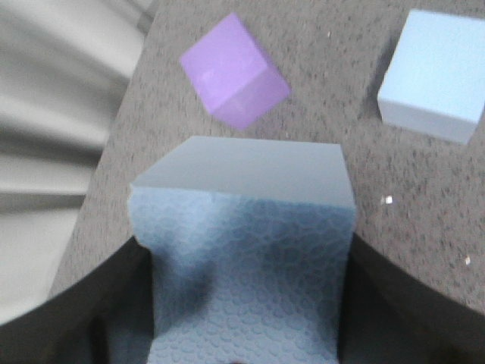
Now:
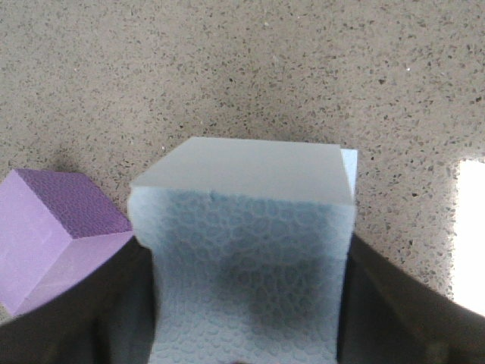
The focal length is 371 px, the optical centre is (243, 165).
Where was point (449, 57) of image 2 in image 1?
out of view
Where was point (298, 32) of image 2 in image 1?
out of view
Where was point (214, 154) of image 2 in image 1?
moved
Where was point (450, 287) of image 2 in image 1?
out of view
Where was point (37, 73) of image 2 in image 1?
out of view
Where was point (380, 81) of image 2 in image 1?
out of view
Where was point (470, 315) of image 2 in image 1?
on the gripper
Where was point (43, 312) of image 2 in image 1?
on the gripper
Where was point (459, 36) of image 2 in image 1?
out of view
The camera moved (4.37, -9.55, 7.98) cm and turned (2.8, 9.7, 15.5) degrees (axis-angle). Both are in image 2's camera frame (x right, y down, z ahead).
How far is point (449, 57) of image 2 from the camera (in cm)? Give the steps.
In image 1: out of view, so can't triangulate
Depth by eye: about 21.0 cm
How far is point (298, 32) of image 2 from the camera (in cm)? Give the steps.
In image 1: out of view, so can't triangulate
Depth by eye: about 23.7 cm
